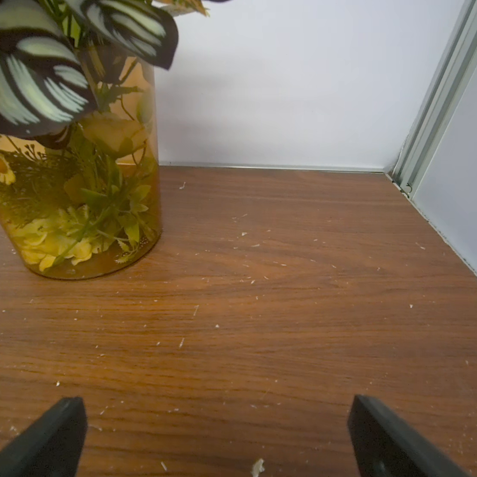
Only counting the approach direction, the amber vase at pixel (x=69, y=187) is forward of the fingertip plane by 6.0 in.
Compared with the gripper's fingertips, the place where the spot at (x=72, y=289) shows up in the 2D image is higher.
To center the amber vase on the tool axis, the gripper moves 4.2 in to the left and 1.2 in up.
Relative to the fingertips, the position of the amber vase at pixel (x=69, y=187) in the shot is higher.
